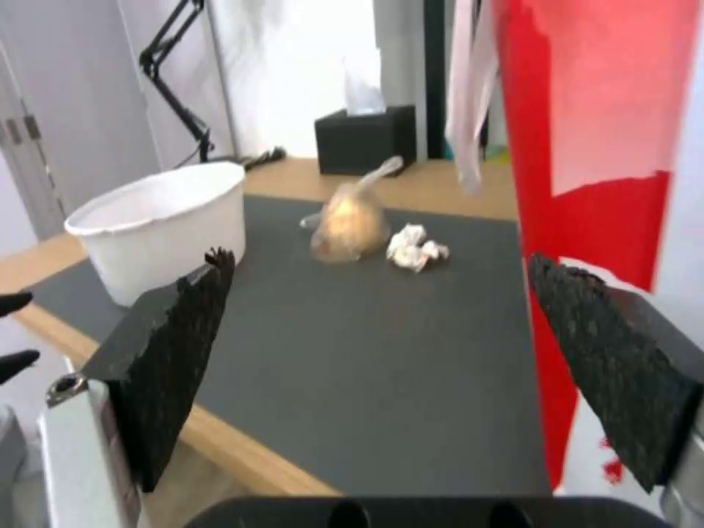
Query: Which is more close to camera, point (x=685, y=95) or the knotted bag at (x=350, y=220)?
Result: Point (x=685, y=95).
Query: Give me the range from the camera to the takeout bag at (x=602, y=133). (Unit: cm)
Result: 13.2 centimetres.
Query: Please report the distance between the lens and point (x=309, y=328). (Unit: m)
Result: 0.381 metres.
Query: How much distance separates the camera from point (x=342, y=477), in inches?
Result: 9.8 inches.
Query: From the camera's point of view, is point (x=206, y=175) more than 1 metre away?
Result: No.
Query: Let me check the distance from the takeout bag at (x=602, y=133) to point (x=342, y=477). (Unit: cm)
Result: 21.3 centimetres.
